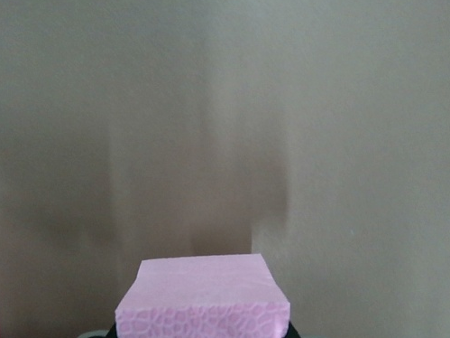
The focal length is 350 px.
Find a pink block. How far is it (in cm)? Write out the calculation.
Location: (202, 321)
Endpoints: (117, 331), (286, 331)
Apparent size = 286 - 117 = 169 px
Real size ≈ 5.9 cm
Depth = focal length × real size / apparent size = 350 × 5.9 / 169 = 12.2 cm
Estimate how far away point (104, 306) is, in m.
0.197
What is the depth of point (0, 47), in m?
0.166
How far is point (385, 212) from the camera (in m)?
0.196
